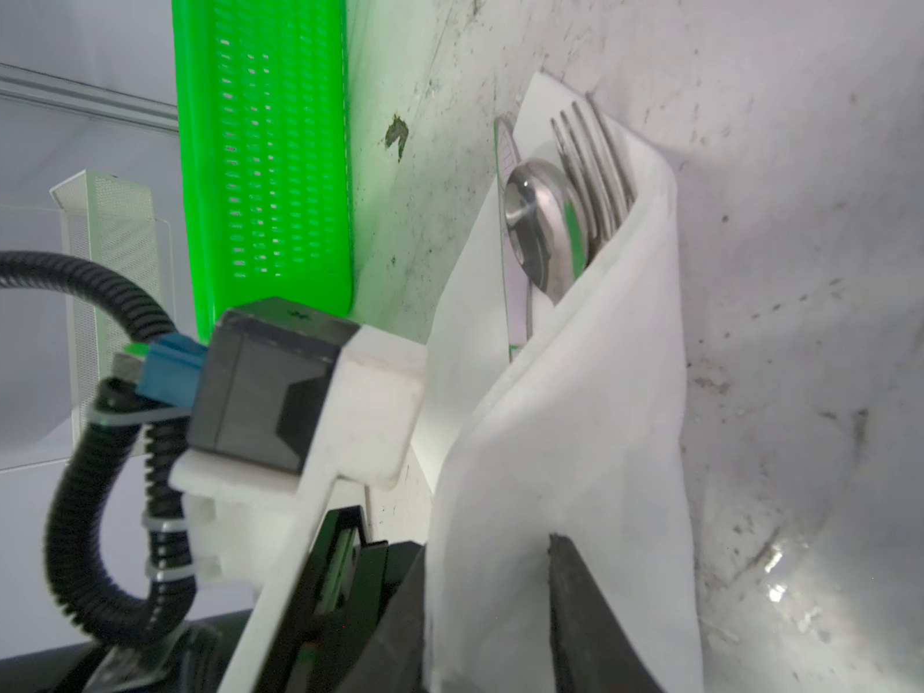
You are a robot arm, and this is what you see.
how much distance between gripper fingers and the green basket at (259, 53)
30.3 cm

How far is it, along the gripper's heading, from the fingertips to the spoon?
7.6 cm

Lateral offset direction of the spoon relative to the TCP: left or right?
right

